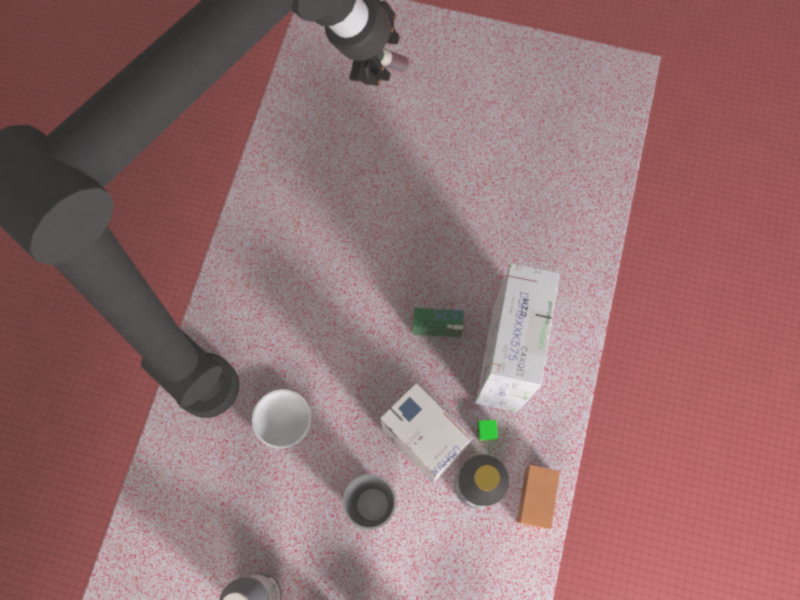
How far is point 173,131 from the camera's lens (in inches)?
87.56

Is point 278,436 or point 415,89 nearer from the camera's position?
point 278,436

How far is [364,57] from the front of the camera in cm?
79.3

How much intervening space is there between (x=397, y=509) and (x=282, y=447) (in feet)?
0.597

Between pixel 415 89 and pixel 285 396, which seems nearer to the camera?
pixel 285 396

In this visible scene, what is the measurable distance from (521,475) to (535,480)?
4.8cm

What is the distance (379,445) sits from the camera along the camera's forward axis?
43.79 inches

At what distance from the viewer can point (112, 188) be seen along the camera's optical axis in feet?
7.135

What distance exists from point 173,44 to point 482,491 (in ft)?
2.080

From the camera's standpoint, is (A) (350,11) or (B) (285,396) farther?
(B) (285,396)

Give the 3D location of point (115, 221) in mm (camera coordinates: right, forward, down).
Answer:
(-783, 2146, -216)

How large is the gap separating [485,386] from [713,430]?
3.959 ft

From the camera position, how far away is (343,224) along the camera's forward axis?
3.971 feet

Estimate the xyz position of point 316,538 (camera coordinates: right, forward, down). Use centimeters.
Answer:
(-11.5, 107.7, 32.9)

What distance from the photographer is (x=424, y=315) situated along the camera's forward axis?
1.118 m

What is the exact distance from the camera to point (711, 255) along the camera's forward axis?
6.896ft

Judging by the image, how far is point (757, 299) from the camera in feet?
6.776

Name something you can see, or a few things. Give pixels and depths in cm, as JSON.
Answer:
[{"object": "bowl", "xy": [281, 419], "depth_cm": 112.0}]
